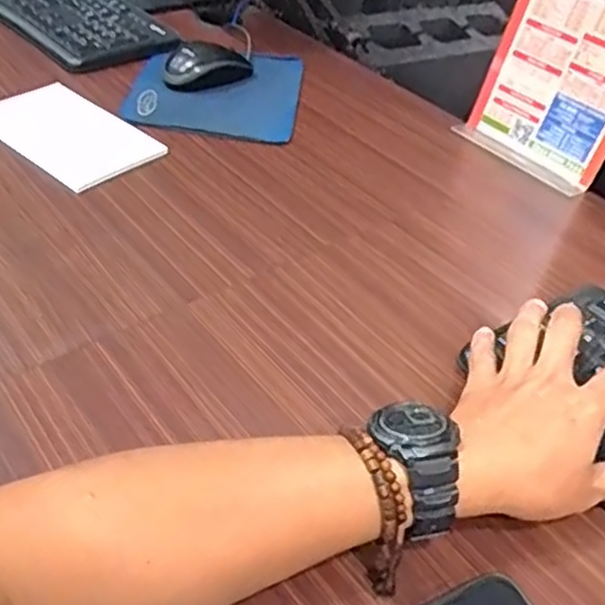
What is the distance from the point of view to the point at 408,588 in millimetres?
354

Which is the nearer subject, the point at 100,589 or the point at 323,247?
the point at 100,589

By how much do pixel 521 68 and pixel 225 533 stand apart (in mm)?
595

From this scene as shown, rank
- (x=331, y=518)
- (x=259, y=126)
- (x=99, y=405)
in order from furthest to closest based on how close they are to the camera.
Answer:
(x=259, y=126)
(x=99, y=405)
(x=331, y=518)

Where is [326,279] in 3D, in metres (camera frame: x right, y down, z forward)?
(0.018, -0.018, 0.543)

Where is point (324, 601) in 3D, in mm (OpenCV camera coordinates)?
(11, 151, 341)

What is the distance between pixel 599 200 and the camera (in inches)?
26.88

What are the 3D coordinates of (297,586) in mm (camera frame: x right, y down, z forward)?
(-3, 146, 345)

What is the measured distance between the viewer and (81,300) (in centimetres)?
47.6

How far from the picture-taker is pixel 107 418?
0.423m

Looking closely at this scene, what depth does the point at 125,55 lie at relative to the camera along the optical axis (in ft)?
2.590

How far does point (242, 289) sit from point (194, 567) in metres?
0.257

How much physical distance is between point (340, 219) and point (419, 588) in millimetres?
341

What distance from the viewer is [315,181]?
25.50 inches

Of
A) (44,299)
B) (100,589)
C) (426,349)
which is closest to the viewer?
(100,589)

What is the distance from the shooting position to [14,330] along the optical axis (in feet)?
1.498

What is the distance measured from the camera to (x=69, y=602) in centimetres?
27.1

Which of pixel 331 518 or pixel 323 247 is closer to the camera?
pixel 331 518

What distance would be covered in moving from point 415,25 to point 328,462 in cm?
64.0

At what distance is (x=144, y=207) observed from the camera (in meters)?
0.585

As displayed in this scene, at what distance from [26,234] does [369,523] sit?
1.165 ft

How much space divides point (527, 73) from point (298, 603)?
578 millimetres

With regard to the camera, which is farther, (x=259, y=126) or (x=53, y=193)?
(x=259, y=126)
